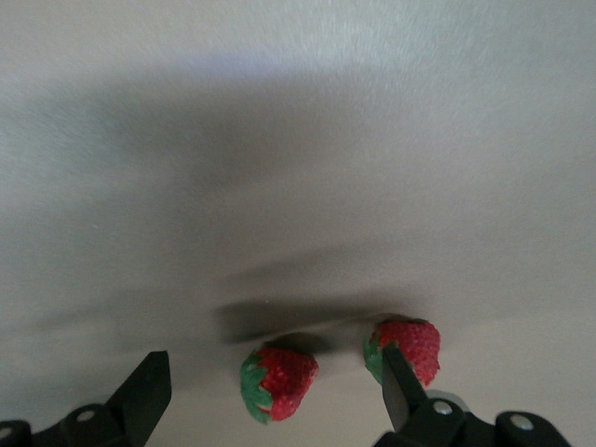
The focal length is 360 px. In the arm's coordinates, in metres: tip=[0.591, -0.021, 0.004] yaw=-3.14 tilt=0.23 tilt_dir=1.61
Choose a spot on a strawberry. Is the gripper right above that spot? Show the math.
Strawberry: at (277, 376)
Where the gripper would land: (276, 356)
Offset right in the picture ≈ 0.001 m
Offset up in the picture ≈ -0.001 m
Picture right, in the arm's axes = (cos(yaw), sin(yaw)) = (cos(-3.14), sin(-3.14)) = (-1.000, -0.002)
Picture up, in the arm's axes = (-sin(yaw), cos(yaw)) = (0.002, -1.000)
Move = offset right · picture right + offset up · picture up = 0.001 · (-1.000, -0.002) + (-0.001) · (0.002, -1.000) = (-0.001, 0.001) m
Goal = tip + move = (0.591, -0.021) + (-0.001, 0.001) = (0.590, -0.020) m
Length of the move = √((-0.001)² + 0.001²) = 0.001 m
Lined up (within 0.02 m)? 0.001 < 0.02, so yes
